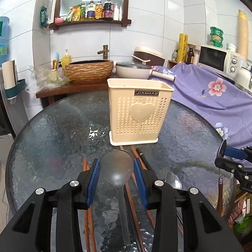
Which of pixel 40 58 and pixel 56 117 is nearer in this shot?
pixel 56 117

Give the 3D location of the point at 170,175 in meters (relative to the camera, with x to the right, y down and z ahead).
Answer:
(0.093, 0.099, 0.215)

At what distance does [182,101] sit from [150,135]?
617 millimetres

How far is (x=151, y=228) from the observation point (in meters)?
0.143

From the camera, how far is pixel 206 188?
0.206 metres

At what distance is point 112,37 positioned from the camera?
3.015ft

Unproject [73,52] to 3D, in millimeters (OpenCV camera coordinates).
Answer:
(-487, -714, 900)

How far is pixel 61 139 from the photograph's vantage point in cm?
30.3

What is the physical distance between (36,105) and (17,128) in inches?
9.50

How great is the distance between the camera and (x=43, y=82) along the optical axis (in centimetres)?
62.6

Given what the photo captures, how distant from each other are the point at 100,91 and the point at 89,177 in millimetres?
620

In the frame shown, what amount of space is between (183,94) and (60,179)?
2.858 ft

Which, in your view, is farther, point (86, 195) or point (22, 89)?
point (22, 89)

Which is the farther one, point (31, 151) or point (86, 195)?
point (31, 151)

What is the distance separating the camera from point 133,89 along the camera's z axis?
0.220m

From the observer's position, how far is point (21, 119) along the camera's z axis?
63.1 cm

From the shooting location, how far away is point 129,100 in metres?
0.233
